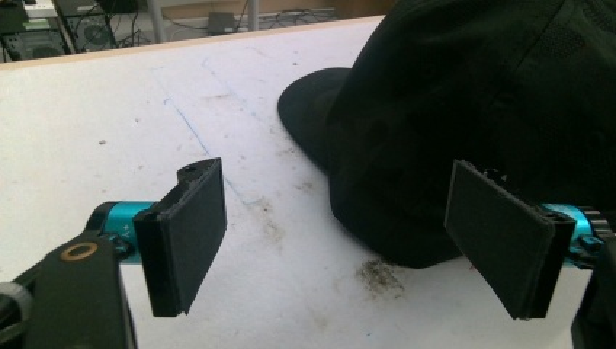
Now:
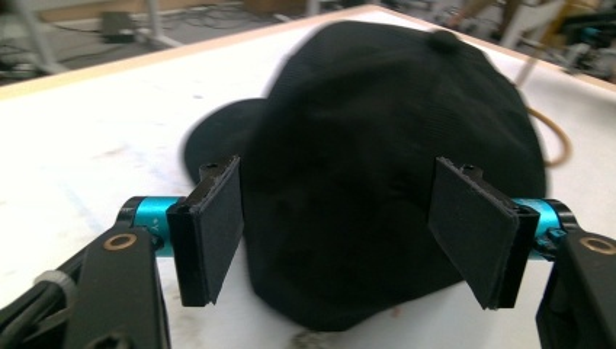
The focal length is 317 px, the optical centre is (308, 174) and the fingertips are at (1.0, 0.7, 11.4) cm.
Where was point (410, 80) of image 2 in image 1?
[531, 4]
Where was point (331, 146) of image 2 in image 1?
[437, 66]
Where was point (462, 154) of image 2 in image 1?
[585, 75]
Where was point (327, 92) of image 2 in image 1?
[437, 18]
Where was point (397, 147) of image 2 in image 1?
[509, 61]
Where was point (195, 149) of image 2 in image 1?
[288, 101]
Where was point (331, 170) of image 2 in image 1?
[434, 89]
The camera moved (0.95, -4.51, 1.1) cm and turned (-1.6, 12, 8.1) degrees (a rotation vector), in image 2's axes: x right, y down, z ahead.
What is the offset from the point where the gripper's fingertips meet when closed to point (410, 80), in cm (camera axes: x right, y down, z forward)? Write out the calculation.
Same point in image 1: (531, 4)
Lens distortion: small
With the camera's turn undone = (531, 4) rotated by (1.6, -12, -8.1) degrees = (423, -12)
Disparity in y = -12 - 80 = -92 px
Pixels from centre = -12 - 174 = -186 px
Depth = (focal length * move down - pixels from centre * move ahead) / disparity = (317 * (-4.51) - (-186) * 1.1) / (-92) = (-1429.67 - (-204.6)) / (-92) = -1225.07 / (-92) = 13.3 cm
Right of the camera = (x - centre x) * depth / focal length = (410 - 308) * 13.3 / 317 = 4.3 cm
Down from the camera = (y - centre y) * depth / focal length = (80 - 174) * 13.3 / 317 = -3.9 cm
From the fingertips = (right, down, depth) - fingertips = (4.3, -3.9, 13.3) - (1.0, 0.7, 11.4) = (3.3, -4.6, 1.9) cm
Between the fingers? no
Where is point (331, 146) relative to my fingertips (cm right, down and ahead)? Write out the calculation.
Same point in image 1: (437, 66)
Lens distortion: small
With the camera's turn undone = (437, 66) rotated by (1.6, -12, -8.1) degrees = (350, 50)
Disparity in y = 50 - 146 = -96 px
Pixels from centre = 50 - 174 = -124 px
Depth = (focal length * move down - pixels from centre * move ahead) / disparity = (317 * (-4.51) - (-124) * 1.1) / (-96) = (-1429.67 - (-136.4)) / (-96) = -1293.27 / (-96) = 13.5 cm
Right of the camera = (x - centre x) * depth / focal length = (331 - 308) * 13.5 / 317 = 1.0 cm
Down from the camera = (y - centre y) * depth / focal length = (146 - 174) * 13.5 / 317 = -1.2 cm
From the fingertips = (right, down, depth) - fingertips = (1.0, -1.2, 13.5) - (1.0, 0.7, 11.4) = (0.0, -1.9, 2.1) cm
Between the fingers? no
